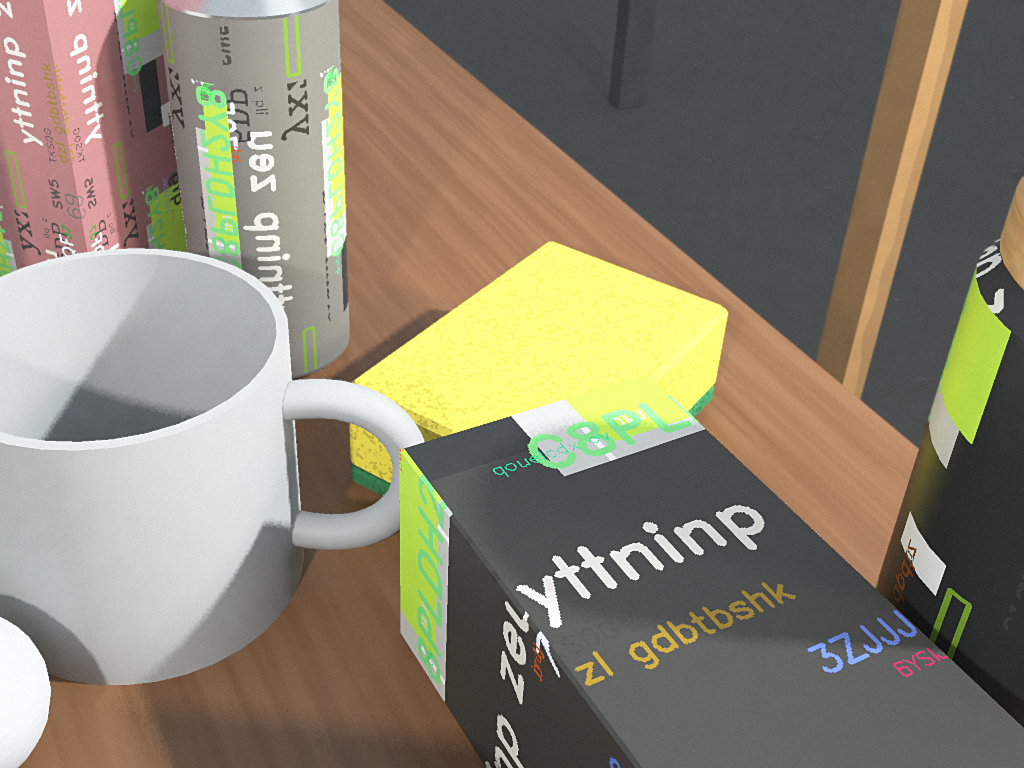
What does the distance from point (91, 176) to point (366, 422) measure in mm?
133

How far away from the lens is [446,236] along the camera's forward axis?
1.685ft

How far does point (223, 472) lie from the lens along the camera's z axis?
294 mm

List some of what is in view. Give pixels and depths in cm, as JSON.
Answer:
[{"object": "mug", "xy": [174, 501], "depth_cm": 28.9}]

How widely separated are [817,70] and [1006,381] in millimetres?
3142

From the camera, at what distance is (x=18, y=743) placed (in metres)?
0.28

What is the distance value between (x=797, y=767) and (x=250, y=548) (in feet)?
0.49

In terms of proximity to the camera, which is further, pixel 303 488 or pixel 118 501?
pixel 303 488

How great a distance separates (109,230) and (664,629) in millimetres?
231

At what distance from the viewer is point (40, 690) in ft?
0.93

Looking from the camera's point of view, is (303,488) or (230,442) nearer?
(230,442)

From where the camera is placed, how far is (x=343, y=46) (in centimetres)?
67.6

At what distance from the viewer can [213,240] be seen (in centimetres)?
39.1

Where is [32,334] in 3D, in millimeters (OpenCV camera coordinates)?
(-132, -14, 339)

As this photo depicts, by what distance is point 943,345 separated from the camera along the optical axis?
218.1 centimetres

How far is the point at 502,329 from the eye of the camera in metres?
0.39

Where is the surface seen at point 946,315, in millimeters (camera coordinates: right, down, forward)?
(795, -125, 2262)

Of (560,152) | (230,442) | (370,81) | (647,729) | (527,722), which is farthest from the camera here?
(370,81)
